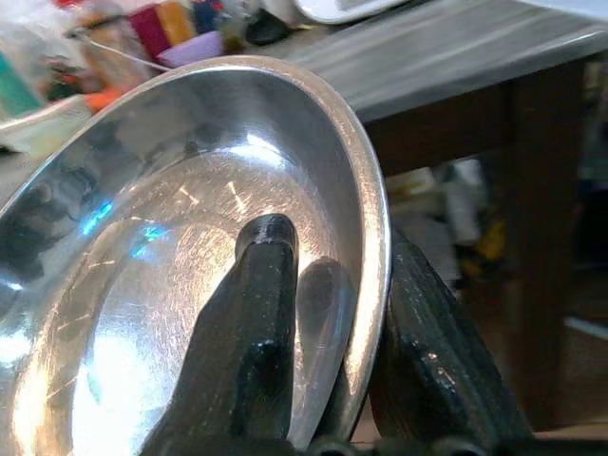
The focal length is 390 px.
(1) Please tell me the depth of the steel plate near (x=143, y=265) as seen from the camera. Report lengths in mm. A rough figure will do. Answer in JSON.
Solution: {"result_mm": 158}
(2) Are the camera and pixel (x=477, y=95) separated by more than 240 millimeters? Answer in JSON.
Solution: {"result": true}
(3) Give the depth of pixel (x=480, y=150) relative to the camera. Report lengths in mm. A rough figure will do. Answer in JSON.
Solution: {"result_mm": 379}
(4) What distance is pixel (x=320, y=241) from the camera at? Report lengths in mm. A rough figure will do. Answer in JSON.
Solution: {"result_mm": 117}
(5) Estimate the camera's range to pixel (x=28, y=355). Report lengths in mm. A rough figure will do. Answer in JSON.
Solution: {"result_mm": 154}
(6) What's the camera depth reading for pixel (x=566, y=142)? Report lengths in mm. A rough figure will do. Answer in JSON.
Solution: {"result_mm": 365}
(7) what is distance of pixel (x=525, y=32) to the camera
Report lengths in mm. A rough figure will do. Answer in JSON.
Solution: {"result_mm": 333}
